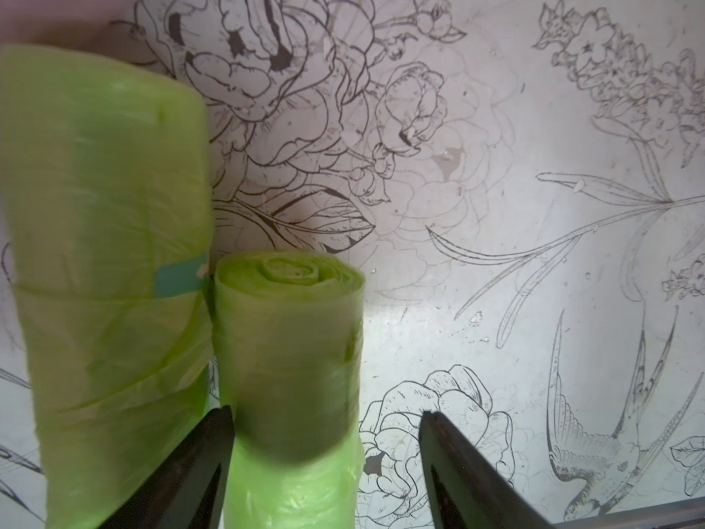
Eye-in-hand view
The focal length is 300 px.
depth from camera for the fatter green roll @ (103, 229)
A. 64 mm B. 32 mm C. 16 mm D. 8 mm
A
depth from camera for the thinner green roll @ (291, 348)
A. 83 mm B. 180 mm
A
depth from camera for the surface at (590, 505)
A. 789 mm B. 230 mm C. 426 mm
B
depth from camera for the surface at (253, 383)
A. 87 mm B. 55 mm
A
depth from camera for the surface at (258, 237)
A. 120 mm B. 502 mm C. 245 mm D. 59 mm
A
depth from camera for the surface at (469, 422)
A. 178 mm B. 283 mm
A
